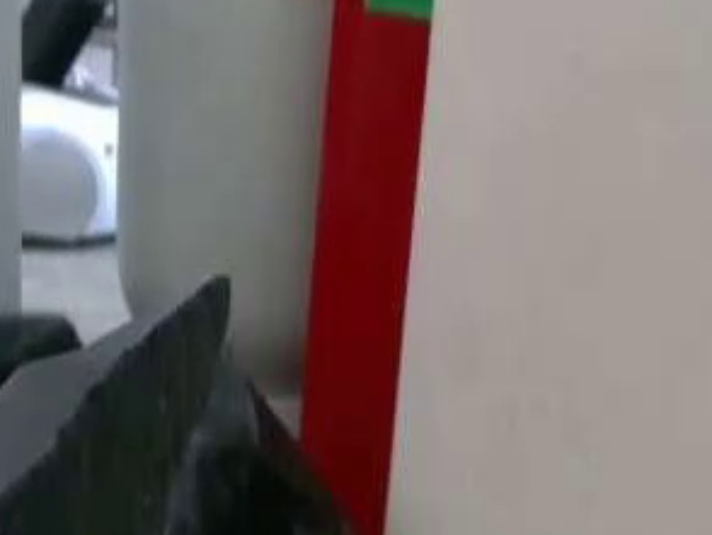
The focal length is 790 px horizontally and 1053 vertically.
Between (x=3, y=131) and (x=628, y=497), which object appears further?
(x=3, y=131)

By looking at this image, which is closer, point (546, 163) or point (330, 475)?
point (546, 163)

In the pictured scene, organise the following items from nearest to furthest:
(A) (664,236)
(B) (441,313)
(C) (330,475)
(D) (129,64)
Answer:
(A) (664,236) → (B) (441,313) → (C) (330,475) → (D) (129,64)

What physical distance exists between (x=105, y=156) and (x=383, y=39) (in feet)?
3.968

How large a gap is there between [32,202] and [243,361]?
99.4 cm

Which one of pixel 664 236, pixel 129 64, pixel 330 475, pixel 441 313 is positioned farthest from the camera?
pixel 129 64

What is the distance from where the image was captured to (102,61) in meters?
2.225

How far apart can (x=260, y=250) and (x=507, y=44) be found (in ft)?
1.472

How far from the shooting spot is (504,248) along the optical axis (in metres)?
0.640

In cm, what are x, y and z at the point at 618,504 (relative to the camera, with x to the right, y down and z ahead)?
(21.7, 14.6, 61.6)

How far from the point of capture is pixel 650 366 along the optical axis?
59.4 centimetres

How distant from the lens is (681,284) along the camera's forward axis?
1.890 feet

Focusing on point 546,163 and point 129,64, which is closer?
point 546,163

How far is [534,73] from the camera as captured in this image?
61.4 centimetres

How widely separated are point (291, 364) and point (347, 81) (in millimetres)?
310

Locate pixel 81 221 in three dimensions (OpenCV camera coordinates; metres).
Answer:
(-0.599, -0.075, 1.883)

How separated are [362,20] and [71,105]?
1.258 meters

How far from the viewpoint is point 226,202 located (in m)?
0.980

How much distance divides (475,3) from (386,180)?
0.217m

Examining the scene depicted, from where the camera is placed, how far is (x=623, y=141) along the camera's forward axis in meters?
0.586

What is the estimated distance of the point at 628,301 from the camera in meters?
0.596

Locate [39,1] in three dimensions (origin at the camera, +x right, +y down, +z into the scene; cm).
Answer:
(-70.8, -45.6, 195.5)

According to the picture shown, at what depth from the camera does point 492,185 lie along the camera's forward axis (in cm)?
63.8
